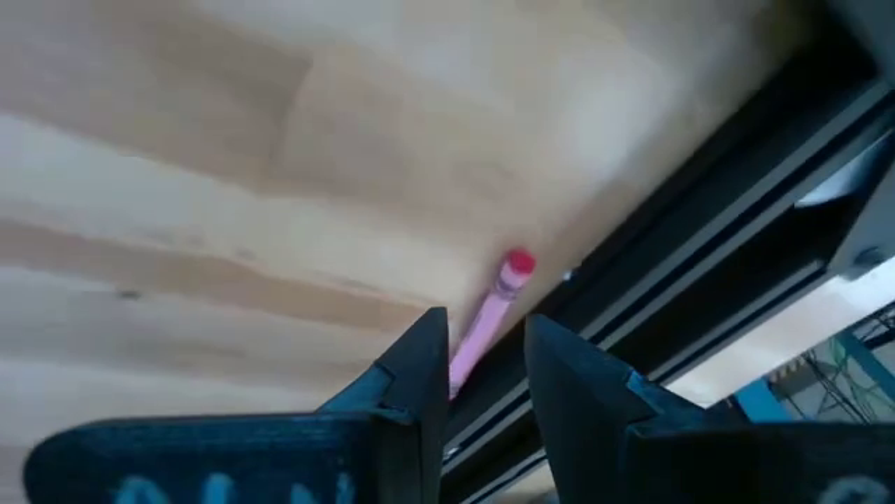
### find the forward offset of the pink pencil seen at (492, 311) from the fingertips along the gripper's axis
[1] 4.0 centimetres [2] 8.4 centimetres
1

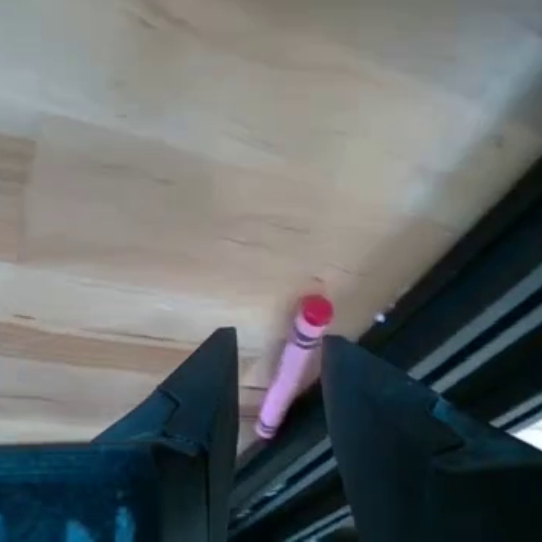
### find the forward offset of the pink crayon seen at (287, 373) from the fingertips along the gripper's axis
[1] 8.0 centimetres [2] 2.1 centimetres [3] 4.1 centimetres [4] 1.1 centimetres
3

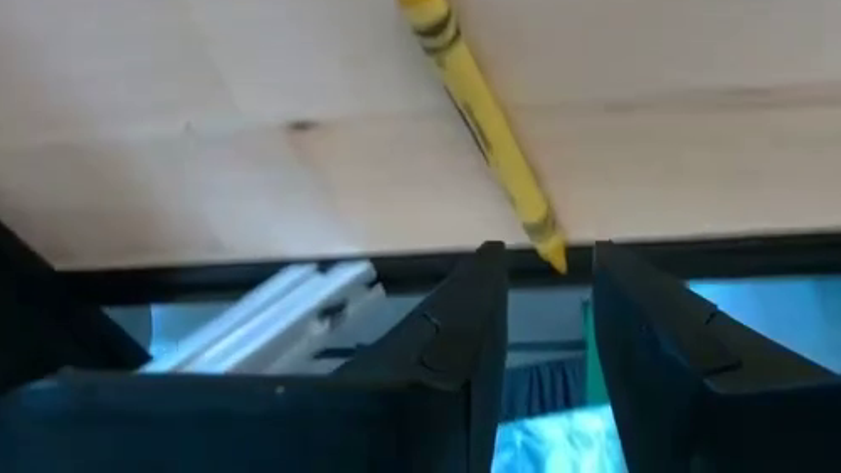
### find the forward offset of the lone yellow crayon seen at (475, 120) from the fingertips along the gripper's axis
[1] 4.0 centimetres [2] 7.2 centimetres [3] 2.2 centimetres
3

